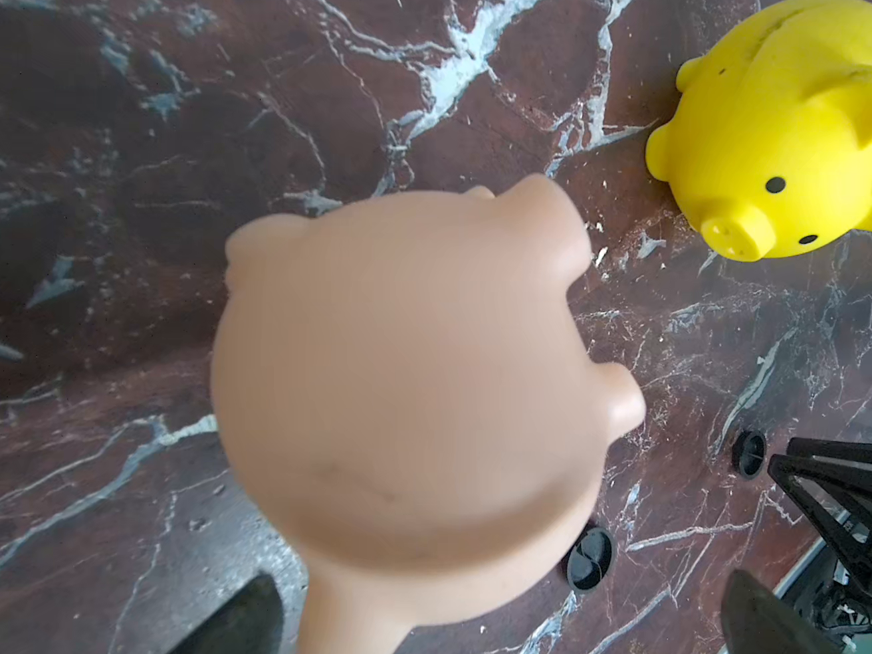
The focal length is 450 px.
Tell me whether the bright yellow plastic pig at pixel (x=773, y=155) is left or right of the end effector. right
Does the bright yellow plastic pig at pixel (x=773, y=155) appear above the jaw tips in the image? Yes.
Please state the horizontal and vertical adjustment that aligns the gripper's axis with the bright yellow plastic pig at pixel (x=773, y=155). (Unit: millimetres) Right by 118 millimetres, up by 67 millimetres.
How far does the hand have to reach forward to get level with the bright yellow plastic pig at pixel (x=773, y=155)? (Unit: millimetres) Approximately 141 millimetres.
